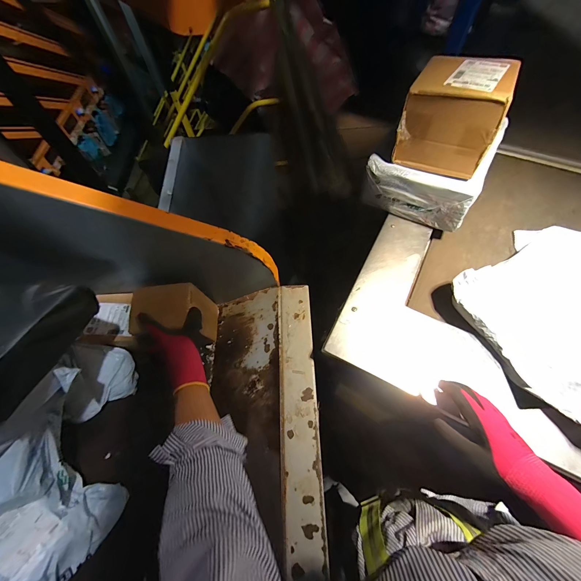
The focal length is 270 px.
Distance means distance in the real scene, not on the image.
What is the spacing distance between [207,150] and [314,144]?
50.7cm

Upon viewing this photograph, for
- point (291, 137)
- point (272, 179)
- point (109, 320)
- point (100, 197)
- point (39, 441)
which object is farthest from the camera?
point (272, 179)

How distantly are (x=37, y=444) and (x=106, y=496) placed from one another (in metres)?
0.175

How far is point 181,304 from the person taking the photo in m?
0.524

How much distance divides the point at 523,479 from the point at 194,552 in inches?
14.50

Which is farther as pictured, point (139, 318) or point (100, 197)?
point (139, 318)

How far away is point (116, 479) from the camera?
21.13 inches

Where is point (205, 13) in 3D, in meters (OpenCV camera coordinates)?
(-0.459, -1.498, 1.442)

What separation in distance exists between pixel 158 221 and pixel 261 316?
0.941 feet

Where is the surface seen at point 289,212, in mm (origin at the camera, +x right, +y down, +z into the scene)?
(-5, -464, 1588)

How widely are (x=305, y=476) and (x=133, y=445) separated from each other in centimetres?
38.6

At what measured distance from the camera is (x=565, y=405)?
409 millimetres

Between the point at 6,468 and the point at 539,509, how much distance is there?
71.9 centimetres

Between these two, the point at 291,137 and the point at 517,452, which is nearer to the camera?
the point at 517,452

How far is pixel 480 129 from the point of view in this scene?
1.496ft

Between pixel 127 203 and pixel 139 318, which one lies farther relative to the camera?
pixel 139 318

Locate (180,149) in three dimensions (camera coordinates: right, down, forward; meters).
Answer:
(-0.462, -0.590, 1.119)

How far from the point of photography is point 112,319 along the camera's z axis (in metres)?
0.601

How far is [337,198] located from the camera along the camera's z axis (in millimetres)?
1397

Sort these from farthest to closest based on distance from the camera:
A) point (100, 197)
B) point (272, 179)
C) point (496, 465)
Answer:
point (272, 179) > point (100, 197) > point (496, 465)

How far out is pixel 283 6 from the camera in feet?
3.077

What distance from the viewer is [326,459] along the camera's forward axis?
42.60 inches

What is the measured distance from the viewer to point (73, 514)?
47.1 centimetres
